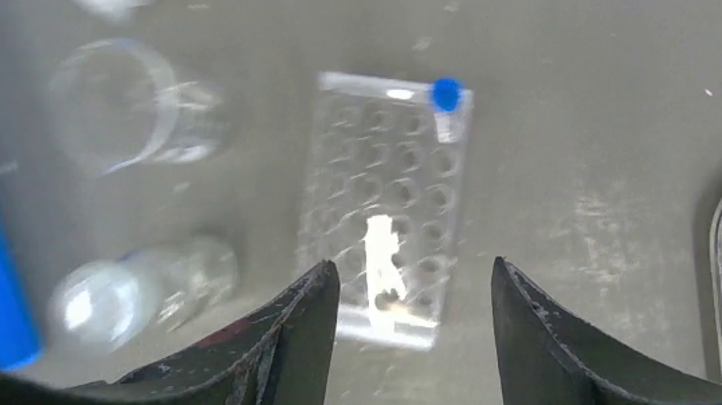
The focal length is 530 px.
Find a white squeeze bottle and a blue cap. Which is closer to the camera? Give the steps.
White squeeze bottle: pixel (161, 284), depth ≈ 24.3 cm
Blue cap: pixel (447, 93), depth ≈ 20.7 cm
Compare the depths: 20.7 < 24.3
Closer: blue cap
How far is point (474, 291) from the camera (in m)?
0.299
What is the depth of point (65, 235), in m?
0.320
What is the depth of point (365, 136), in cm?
28.0
